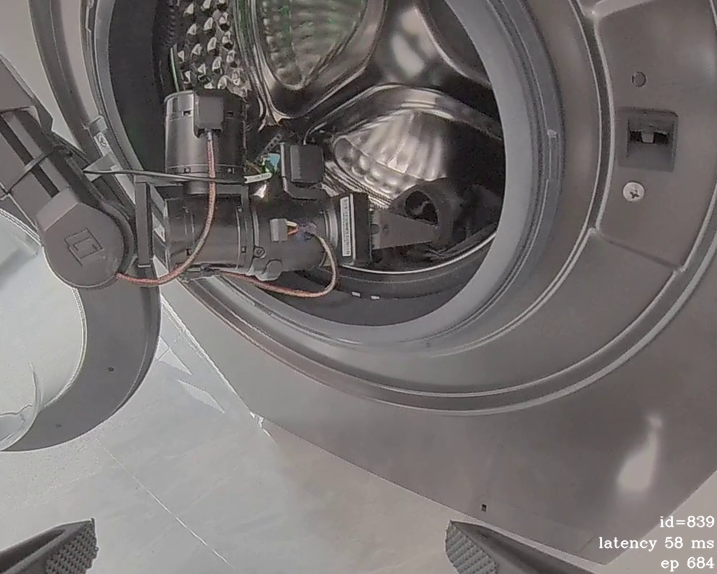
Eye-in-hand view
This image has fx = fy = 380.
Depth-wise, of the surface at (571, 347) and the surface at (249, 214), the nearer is the surface at (571, 347).
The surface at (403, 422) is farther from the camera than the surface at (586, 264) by 179 mm.
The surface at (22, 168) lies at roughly 167 mm from the camera.
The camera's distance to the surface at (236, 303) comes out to 383 mm.
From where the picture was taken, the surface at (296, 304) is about 340 mm away.
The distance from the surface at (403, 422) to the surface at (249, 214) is 237 mm.
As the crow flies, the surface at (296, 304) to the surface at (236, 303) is 83 mm.
